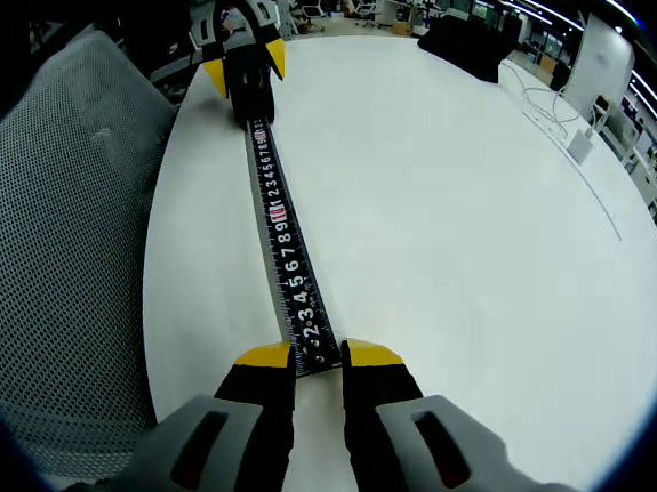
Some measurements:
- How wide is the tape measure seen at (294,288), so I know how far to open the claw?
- About 2.8 cm.
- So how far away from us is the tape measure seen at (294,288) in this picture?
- It's about 13.4 cm away.
